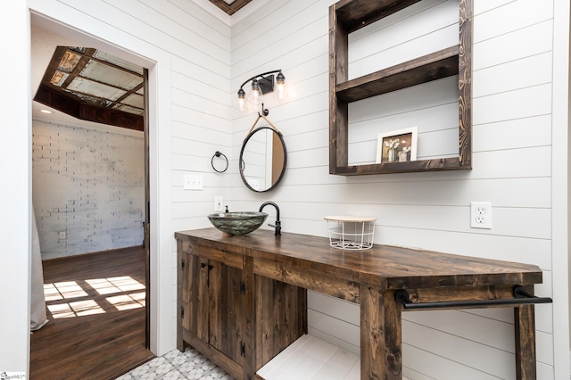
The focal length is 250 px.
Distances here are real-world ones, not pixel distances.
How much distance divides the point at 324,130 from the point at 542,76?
1.11 metres

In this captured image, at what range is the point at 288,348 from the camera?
65.4 inches

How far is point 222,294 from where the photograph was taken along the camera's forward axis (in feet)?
5.39

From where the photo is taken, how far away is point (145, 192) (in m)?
2.03

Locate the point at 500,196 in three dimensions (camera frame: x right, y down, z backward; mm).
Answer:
(1033, 32, -1187)

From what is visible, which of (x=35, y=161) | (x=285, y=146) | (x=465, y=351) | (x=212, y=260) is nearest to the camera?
(x=465, y=351)

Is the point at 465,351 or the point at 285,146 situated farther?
the point at 285,146

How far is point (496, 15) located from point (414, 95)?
0.48 meters

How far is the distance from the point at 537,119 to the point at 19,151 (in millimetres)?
2234

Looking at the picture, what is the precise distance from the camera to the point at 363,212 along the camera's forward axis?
1.61 meters

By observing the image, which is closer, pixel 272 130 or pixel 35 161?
pixel 272 130

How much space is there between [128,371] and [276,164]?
1.82m

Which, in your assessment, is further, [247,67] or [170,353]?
[247,67]

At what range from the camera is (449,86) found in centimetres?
132

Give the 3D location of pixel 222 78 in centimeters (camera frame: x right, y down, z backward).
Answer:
(-62, -110, -241)

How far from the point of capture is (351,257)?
1.26 m

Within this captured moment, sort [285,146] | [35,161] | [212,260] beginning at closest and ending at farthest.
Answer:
[212,260]
[285,146]
[35,161]

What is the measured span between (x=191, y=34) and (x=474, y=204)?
248 centimetres

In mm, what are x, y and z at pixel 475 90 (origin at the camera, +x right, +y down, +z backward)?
(966, -507, -1257)

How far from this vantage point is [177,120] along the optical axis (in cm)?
205

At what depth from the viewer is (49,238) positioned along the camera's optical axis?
4477 millimetres

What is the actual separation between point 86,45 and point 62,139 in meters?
4.08

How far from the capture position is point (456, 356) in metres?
1.30
